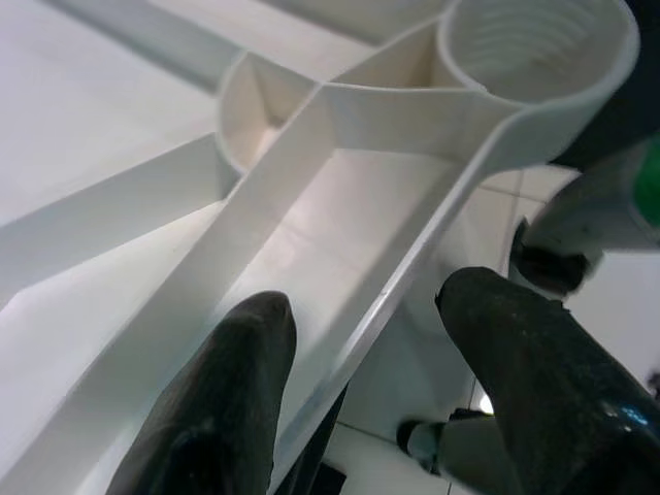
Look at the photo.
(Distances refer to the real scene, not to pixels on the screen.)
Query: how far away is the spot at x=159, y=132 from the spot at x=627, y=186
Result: roughly 33.8 centimeters
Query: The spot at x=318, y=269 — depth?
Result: I'd say 13.7 centimeters.
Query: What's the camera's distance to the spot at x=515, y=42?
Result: Roughly 13.8 centimeters from the viewpoint.
